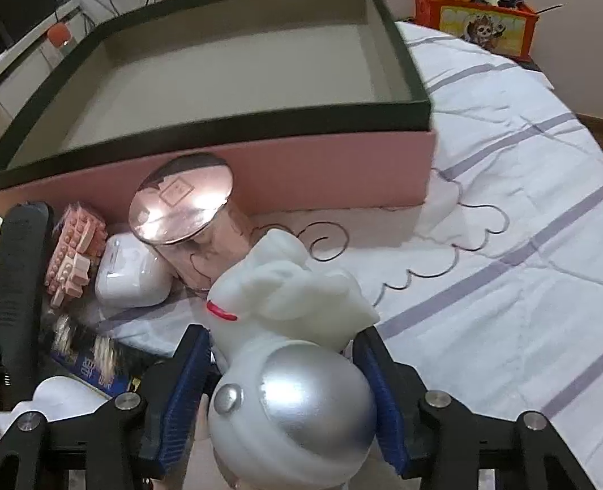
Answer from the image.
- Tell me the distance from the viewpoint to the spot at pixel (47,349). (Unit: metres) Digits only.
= 0.135
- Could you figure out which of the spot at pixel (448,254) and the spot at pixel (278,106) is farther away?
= spot at pixel (278,106)
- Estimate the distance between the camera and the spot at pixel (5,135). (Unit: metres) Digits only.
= 0.184
